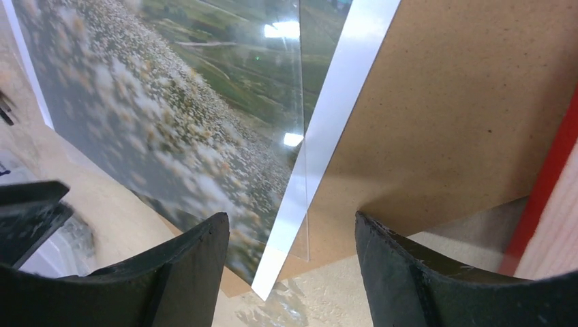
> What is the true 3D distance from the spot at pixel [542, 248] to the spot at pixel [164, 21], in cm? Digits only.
20.4
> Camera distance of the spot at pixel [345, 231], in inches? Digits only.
6.4
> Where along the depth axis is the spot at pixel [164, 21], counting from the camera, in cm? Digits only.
15.7
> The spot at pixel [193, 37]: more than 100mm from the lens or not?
yes
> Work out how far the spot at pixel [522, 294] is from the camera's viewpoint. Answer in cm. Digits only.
4.4
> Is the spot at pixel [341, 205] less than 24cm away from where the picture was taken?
yes
